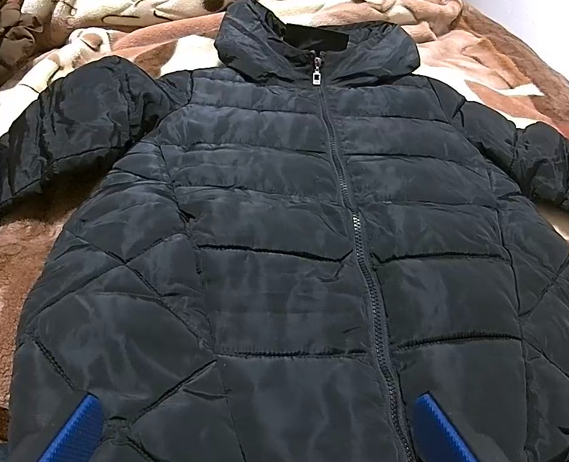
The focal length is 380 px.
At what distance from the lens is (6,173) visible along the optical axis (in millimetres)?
349

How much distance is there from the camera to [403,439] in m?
0.19

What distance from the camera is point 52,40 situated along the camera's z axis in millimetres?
656

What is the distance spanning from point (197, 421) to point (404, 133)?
0.39 m

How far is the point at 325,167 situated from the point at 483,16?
110.0cm

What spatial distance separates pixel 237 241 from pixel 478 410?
21.9 centimetres

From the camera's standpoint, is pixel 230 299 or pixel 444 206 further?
pixel 444 206

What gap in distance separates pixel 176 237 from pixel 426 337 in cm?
20.2

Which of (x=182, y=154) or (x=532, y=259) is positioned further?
(x=182, y=154)

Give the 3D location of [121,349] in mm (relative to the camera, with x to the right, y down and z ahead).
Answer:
(-97, 69, 203)

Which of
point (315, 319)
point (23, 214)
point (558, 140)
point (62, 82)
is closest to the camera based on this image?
point (315, 319)

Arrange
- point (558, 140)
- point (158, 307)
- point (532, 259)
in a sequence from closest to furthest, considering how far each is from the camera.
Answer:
point (158, 307) < point (532, 259) < point (558, 140)

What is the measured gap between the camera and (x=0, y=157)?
372 millimetres

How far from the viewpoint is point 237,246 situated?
11.58 inches

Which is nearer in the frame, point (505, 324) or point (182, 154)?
point (505, 324)

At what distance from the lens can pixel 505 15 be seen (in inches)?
65.73

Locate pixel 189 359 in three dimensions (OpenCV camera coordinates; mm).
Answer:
(-59, 79, 221)

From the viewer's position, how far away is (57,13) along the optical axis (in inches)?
24.46

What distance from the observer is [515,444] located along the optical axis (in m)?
0.18

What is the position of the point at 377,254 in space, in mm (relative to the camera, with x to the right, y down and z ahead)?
(77, 18, 309)

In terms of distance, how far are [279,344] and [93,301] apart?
127 millimetres

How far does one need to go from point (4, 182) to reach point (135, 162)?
0.544 feet

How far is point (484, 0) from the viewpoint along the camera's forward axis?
1.85m
